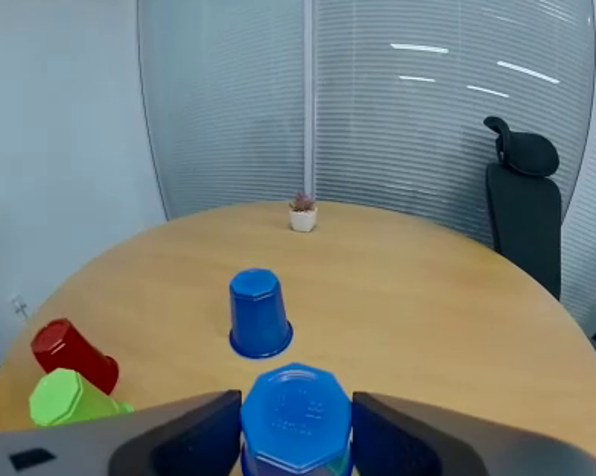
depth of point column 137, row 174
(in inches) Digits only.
52
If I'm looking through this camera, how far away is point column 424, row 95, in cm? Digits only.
72
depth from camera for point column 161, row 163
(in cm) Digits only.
135
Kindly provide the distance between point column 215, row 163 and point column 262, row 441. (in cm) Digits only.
131
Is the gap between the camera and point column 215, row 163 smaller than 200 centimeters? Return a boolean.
True
